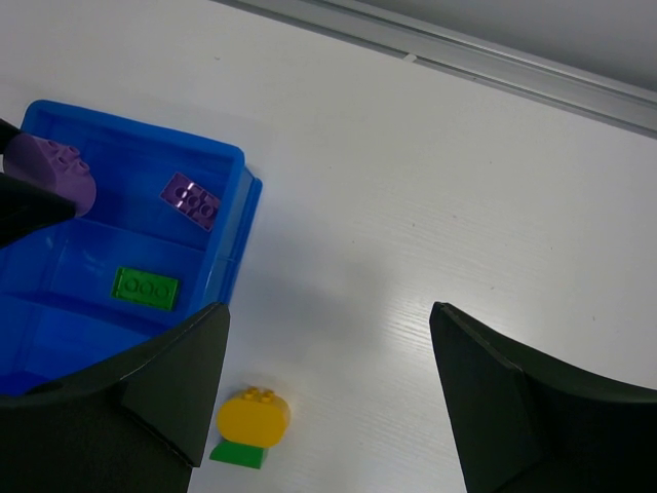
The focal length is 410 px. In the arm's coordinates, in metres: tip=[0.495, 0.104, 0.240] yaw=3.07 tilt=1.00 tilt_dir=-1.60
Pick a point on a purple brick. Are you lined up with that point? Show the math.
Purple brick: at (188, 197)
Where the gripper would land if lowered vertically: (346, 308)
Gap right in the image ≈ -0.152 m
Gap up in the image ≈ 0.107 m
Image right, in the arm's axes = (cos(yaw), sin(yaw)) = (cos(3.07), sin(3.07)) = (-0.997, 0.072)
Image up, in the arm's axes = (-sin(yaw), cos(yaw)) = (-0.072, -0.997)
Move = gap right × image right + gap up × image up = -0.152 × (-0.997, 0.072) + 0.107 × (-0.072, -0.997) = (0.144, -0.118) m
New position = tip + move = (0.495, 0.104) + (0.144, -0.118) = (0.639, -0.014) m
Length of the move = √(0.144² + (-0.118)²) = 0.186 m
Lined up (within 0.02 m)? 0.186 ≥ 0.02, so no
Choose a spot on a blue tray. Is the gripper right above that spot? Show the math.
Blue tray: at (65, 324)
Where the gripper would land if lowered vertically: (346, 308)
Gap right in the image ≈ -0.285 m
Gap up in the image ≈ -0.014 m
Image right, in the arm's axes = (cos(yaw), sin(yaw)) = (cos(3.07), sin(3.07)) = (-0.997, 0.072)
Image up, in the arm's axes = (-sin(yaw), cos(yaw)) = (-0.072, -0.997)
Move = gap right × image right + gap up × image up = -0.285 × (-0.997, 0.072) + (-0.014) × (-0.072, -0.997) = (0.285, -0.007) m
New position = tip + move = (0.495, 0.104) + (0.285, -0.007) = (0.780, 0.097) m
Length of the move = √(0.285² + (-0.007)²) = 0.285 m
Lined up (within 0.02 m)? 0.285 ≥ 0.02, so no
